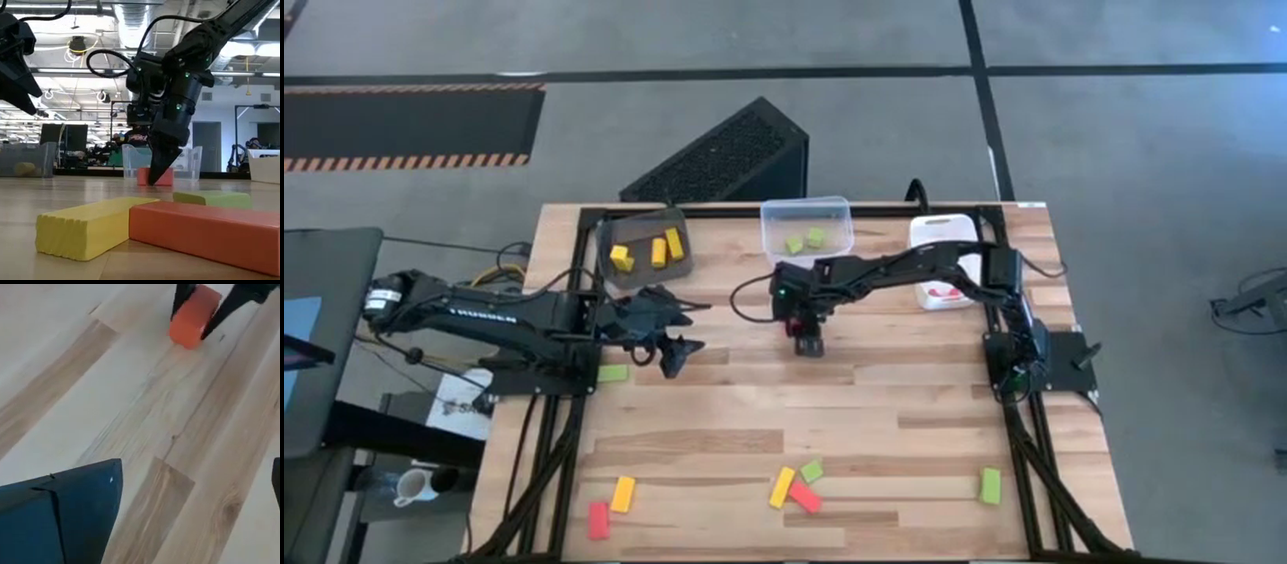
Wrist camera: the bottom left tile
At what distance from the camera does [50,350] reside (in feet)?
0.872

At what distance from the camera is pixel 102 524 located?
0.285 feet

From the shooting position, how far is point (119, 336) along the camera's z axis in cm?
28.5

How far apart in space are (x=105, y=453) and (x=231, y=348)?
0.585 feet

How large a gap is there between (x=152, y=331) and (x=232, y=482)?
0.548 feet

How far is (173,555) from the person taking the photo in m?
0.213

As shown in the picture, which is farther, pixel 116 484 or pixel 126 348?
pixel 126 348

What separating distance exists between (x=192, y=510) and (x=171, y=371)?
13.0 centimetres

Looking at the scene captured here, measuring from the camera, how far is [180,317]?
276 mm

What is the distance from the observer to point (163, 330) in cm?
29.8

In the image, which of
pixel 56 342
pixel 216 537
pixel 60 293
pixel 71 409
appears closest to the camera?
pixel 216 537

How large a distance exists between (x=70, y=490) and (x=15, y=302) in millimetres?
262

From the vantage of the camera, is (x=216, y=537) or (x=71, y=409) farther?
(x=71, y=409)

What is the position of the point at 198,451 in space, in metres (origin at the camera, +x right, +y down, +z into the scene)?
(0.051, 0.024, 0.249)

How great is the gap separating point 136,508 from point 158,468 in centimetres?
3.7

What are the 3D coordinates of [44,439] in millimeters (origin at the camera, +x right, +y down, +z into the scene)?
(-73, 12, 233)

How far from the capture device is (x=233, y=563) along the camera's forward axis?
0.710 ft

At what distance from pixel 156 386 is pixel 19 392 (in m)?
0.114

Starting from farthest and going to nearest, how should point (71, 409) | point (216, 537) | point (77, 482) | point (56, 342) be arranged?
1. point (56, 342)
2. point (71, 409)
3. point (216, 537)
4. point (77, 482)

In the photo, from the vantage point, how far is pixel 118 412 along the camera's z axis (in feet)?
0.826

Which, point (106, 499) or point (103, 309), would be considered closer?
point (106, 499)

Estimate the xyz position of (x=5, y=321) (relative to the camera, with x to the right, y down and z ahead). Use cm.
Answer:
(-11.8, -9.1, 27.0)

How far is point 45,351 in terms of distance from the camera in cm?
26.4
